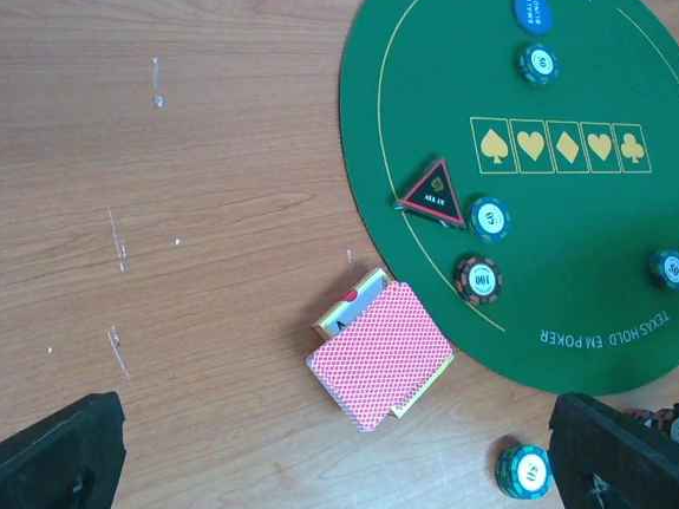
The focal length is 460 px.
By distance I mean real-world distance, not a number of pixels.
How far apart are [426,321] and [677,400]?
1.000 feet

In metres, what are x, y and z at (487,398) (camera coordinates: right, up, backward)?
(0.122, -0.119, -0.382)

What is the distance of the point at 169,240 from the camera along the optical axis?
323 millimetres

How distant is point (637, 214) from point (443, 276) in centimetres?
24.7

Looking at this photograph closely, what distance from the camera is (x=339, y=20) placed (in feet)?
1.33

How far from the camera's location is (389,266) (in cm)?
37.4

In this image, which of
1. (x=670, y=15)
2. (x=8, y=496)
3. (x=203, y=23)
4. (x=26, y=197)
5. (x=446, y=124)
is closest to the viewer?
(x=8, y=496)

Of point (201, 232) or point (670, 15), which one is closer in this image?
point (201, 232)

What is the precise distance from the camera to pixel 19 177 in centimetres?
29.9

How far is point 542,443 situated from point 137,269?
35.4cm

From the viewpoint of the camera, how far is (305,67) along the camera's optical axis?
0.39 m

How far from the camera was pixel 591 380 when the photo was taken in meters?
0.42

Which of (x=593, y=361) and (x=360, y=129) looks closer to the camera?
(x=360, y=129)

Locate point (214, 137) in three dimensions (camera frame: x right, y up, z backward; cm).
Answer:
(-9.5, 8.9, -34.9)

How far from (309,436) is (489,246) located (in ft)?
0.73

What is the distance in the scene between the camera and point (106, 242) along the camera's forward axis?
12.17 inches

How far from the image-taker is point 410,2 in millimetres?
434

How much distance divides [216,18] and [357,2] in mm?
130

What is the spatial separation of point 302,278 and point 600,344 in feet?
0.95

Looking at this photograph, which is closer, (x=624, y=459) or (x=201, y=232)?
(x=624, y=459)

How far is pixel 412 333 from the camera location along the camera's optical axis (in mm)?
334

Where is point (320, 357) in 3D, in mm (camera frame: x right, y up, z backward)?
(-13, -69, -310)

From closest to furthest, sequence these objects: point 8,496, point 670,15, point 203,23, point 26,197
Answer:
point 8,496, point 26,197, point 203,23, point 670,15
